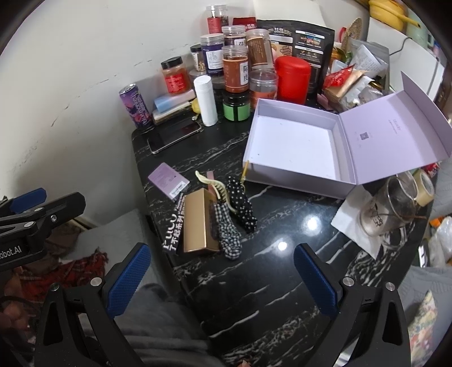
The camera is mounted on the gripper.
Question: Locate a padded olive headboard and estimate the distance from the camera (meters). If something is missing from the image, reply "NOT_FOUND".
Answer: NOT_FOUND

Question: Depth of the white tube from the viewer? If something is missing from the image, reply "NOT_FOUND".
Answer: 0.367 meters

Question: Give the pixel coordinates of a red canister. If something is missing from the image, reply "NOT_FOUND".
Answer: column 290, row 78

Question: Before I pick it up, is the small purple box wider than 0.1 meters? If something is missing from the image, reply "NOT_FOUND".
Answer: No

